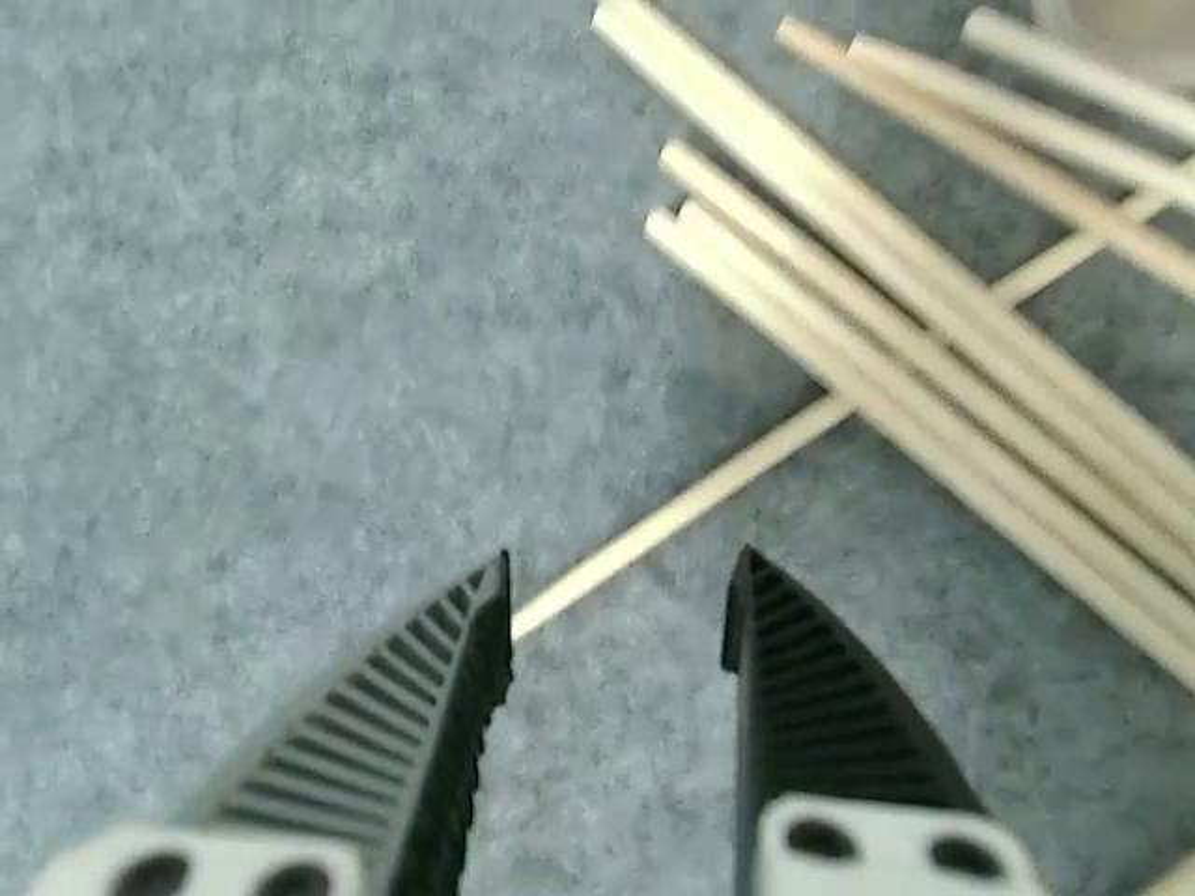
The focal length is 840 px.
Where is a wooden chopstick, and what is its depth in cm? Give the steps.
Pixel: (893, 400)
Edges: (914, 462), (955, 413)
Size in the image = √((955 − 914)² + (462 − 413)²) = 64 px
True size ≈ 1.2 cm
Depth = focal length × true size ÷ size in the image = 840 × 1.2 ÷ 64 = 15.8 cm
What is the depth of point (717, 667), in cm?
18.1
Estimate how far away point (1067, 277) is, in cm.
16.6
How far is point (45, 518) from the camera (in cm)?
21.5
